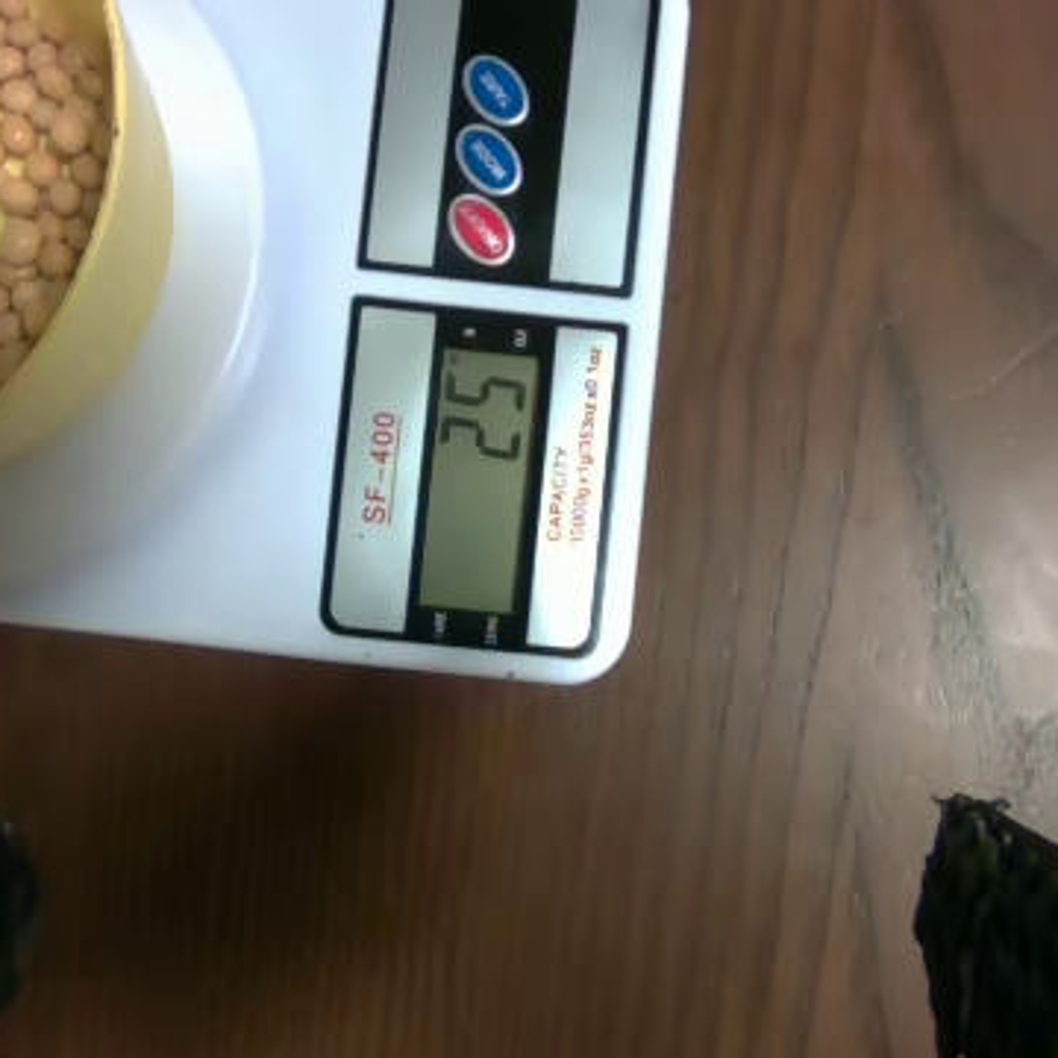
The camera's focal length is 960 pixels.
In the picture, is the white scale at (201, 280) further left or further right than the grey-green display at (480, 545)?
left
To place the grey-green display at (480, 545) at the white scale at (201, 280), would a person move it down or up in the picture?
up
Based on the photo, is the grey-green display at (480, 545) narrow enough to grip with fingers that open to 0.9 centimeters?
no
